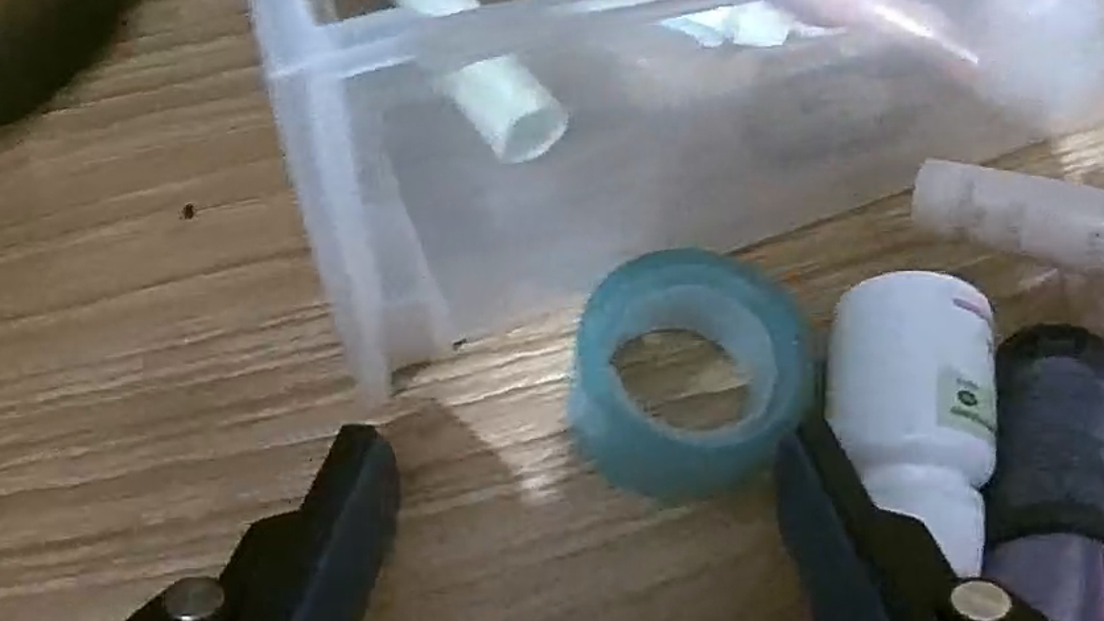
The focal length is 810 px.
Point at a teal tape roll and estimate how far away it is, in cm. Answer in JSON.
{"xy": [700, 292], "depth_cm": 13.6}
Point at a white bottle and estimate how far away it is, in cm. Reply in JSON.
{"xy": [913, 345], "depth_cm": 12.1}
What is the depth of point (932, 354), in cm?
11.9
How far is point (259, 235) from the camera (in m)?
0.149
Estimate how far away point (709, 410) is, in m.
0.139
